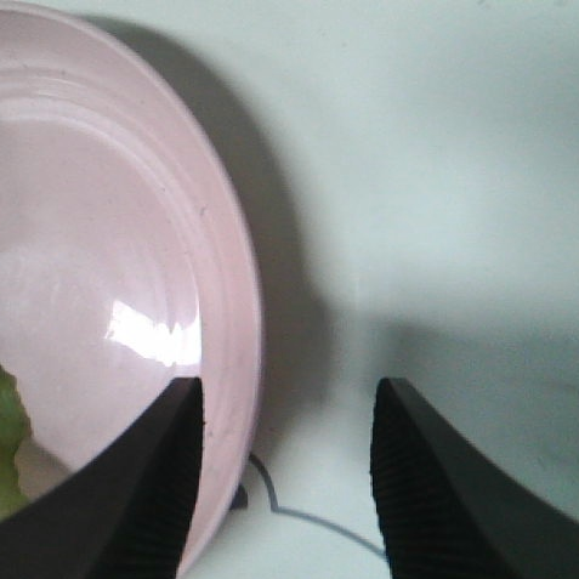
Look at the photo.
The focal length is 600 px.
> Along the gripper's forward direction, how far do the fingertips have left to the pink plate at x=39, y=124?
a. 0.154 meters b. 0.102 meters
b.
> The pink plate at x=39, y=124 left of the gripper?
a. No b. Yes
b.
